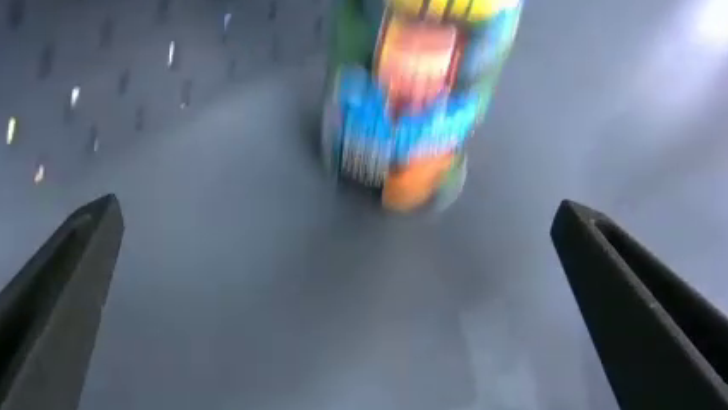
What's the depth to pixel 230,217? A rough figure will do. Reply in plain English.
It's 255 mm away.
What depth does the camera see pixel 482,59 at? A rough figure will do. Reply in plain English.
Roughly 190 mm.
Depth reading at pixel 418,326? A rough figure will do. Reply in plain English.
230 mm.
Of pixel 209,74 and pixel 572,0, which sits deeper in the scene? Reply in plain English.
The more distant is pixel 572,0.
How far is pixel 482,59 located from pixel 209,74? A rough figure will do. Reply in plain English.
Approximately 147 mm.
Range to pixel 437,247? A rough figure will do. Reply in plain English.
Somewhere near 251 mm.
